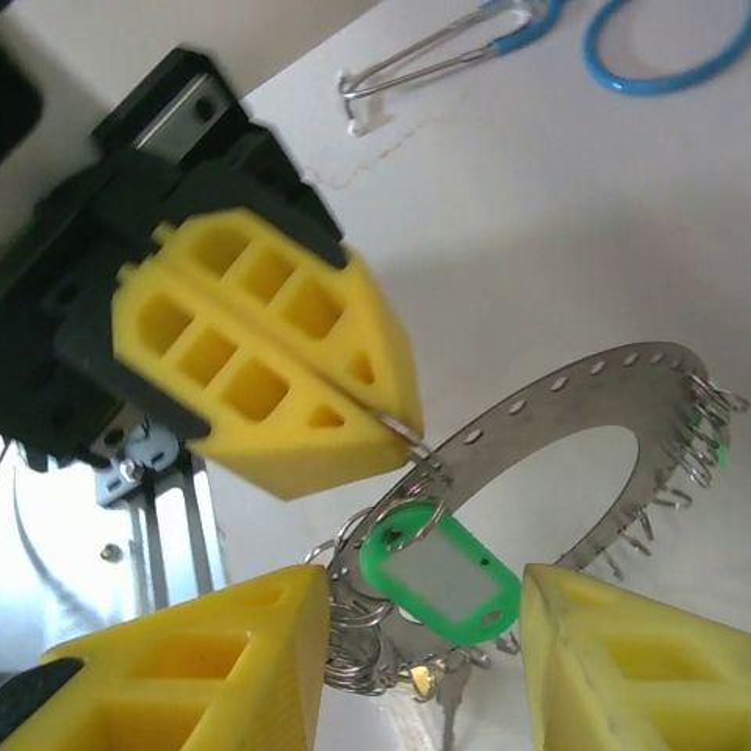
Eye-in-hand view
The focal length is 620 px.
What distance lies between the green-tagged key and the tips of the gripper? Answer in centimeters.
approx 3.8 centimeters

